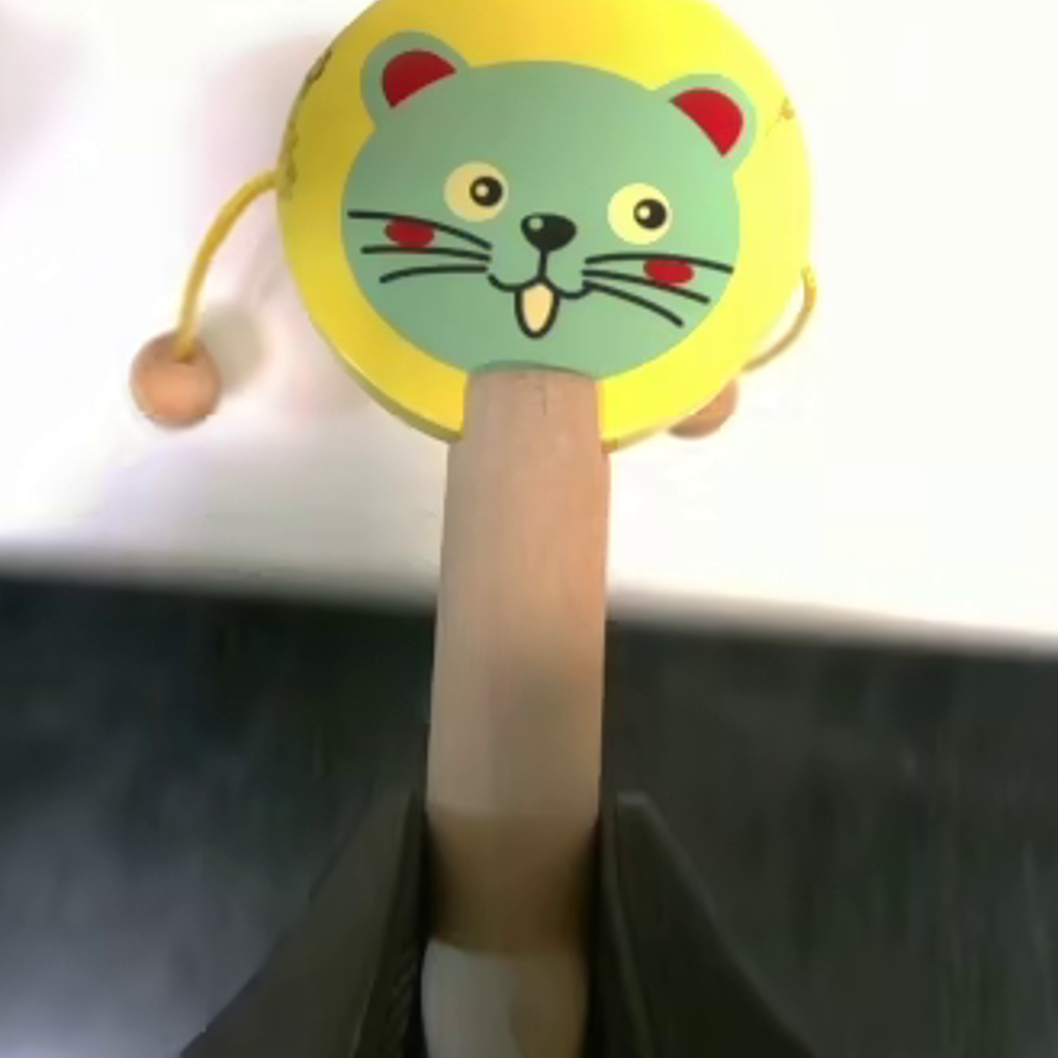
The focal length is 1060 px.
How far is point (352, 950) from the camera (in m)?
0.071
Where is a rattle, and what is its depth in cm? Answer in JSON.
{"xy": [538, 178], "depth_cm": 10.8}
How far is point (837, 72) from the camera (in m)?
0.180
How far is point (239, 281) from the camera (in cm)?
15.0
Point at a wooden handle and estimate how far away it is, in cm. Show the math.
Position in the image: (525, 500)
Opposite edges: (433, 710), (600, 720)
Size in the image = sqrt((600 - 433)**2 + (720 - 710)**2) = 167 px
Actual size ~ 1.5 cm
Depth = focal length * actual size / size in the image = 1060 * 1.5 / 167 = 9.5 cm
